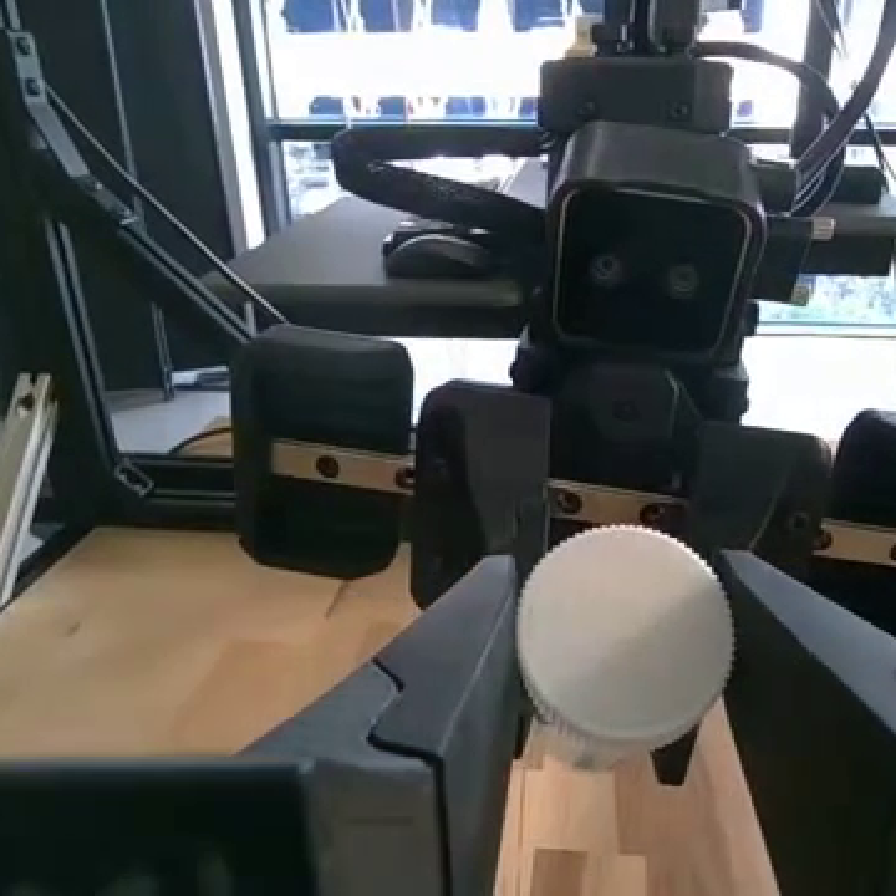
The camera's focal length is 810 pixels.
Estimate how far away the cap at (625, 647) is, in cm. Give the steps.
True size ≈ 2.6 cm
Edges: (614, 527), (635, 752)
Apparent size = sqrt((635 - 614)^2 + (752 - 527)^2) = 226 px
Distance from the camera = focal length * true size / apparent size = 810 * 2.6 / 226 = 9.3 cm
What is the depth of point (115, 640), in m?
0.427
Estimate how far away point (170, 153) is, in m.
2.763
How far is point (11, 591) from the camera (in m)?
0.462
